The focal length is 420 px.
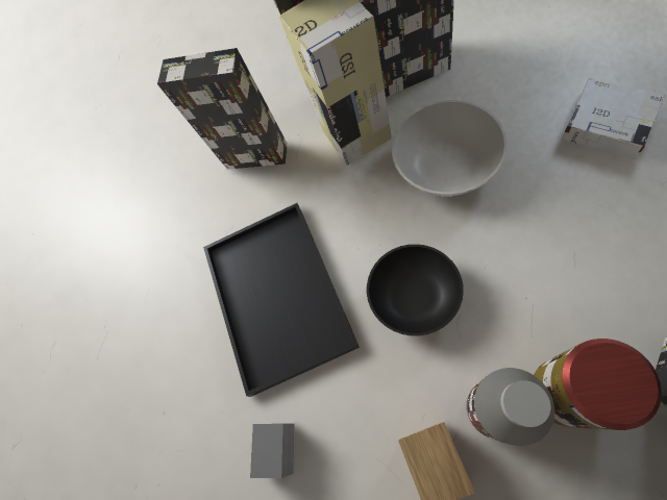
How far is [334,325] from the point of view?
0.498m

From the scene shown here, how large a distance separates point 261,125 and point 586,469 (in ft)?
1.650

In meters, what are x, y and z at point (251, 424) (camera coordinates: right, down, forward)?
(-0.093, 0.198, 0.480)

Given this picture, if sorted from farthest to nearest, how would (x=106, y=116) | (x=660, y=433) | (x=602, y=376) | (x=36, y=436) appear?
(x=106, y=116) → (x=36, y=436) → (x=660, y=433) → (x=602, y=376)

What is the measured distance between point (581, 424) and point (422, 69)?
1.525ft

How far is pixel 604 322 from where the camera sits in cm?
44.0

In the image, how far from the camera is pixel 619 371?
1.036 ft

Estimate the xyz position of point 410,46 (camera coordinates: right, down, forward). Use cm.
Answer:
(9.8, -26.1, 54.1)

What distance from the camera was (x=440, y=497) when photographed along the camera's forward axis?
373 millimetres

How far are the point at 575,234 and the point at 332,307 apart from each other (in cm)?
29.0

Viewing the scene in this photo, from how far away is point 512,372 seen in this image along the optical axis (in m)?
0.334

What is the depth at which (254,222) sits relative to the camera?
0.578m

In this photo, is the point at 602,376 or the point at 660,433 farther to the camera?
the point at 660,433

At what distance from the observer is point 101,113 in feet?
2.382

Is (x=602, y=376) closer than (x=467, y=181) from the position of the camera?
Yes

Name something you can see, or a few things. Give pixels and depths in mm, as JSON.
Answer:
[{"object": "block", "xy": [272, 450], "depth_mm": 428}, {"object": "box", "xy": [341, 72], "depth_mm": 440}, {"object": "bowl", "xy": [415, 290], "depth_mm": 492}, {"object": "can", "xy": [601, 385], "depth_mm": 315}]

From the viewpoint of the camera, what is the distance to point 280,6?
440 mm

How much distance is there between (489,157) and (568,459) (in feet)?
1.105
